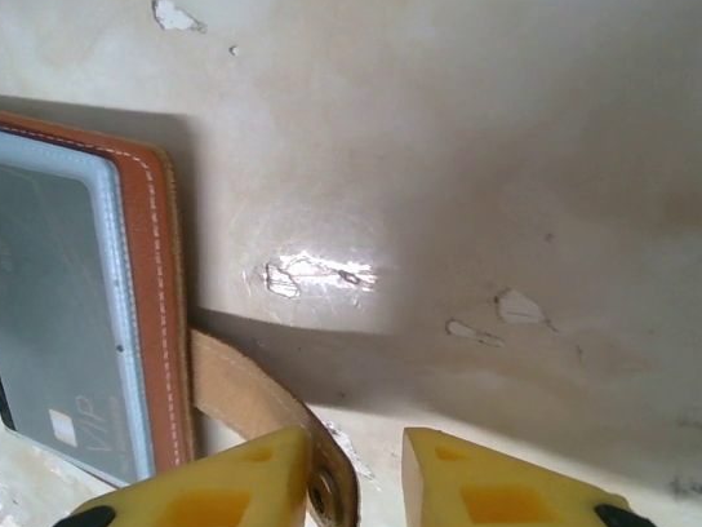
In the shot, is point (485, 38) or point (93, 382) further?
point (93, 382)

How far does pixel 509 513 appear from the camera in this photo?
71 millimetres

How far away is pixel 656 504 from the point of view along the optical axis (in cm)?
9.2

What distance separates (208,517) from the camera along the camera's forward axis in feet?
0.23

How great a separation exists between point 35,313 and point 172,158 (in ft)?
0.20

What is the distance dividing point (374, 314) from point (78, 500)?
149 millimetres

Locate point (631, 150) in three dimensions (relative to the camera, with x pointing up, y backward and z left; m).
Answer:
(0.016, -0.072, -0.040)

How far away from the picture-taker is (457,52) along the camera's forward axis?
3.01 inches

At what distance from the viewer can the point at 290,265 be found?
104mm

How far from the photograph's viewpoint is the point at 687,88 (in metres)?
0.07

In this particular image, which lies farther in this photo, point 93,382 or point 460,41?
point 93,382

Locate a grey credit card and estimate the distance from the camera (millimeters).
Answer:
[49,293], 124 millimeters

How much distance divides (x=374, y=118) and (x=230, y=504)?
6.3 centimetres

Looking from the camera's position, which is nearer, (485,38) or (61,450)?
(485,38)

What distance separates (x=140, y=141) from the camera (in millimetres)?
101

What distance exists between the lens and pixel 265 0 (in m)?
0.09

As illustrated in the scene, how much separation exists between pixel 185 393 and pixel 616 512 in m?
0.09

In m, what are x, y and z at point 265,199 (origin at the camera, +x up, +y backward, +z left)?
(0.013, -0.100, 0.017)
